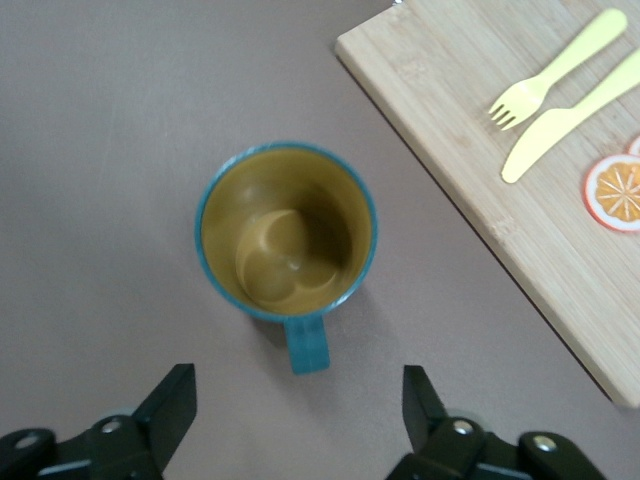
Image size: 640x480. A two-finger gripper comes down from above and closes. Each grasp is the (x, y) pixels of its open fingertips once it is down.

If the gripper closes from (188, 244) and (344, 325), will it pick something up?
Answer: Yes

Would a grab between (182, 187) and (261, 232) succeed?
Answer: Yes

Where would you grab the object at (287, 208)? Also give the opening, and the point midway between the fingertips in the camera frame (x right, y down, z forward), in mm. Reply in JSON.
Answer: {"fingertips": [[192, 246], [358, 304]], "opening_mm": 90, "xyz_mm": [-24, 16, 198]}

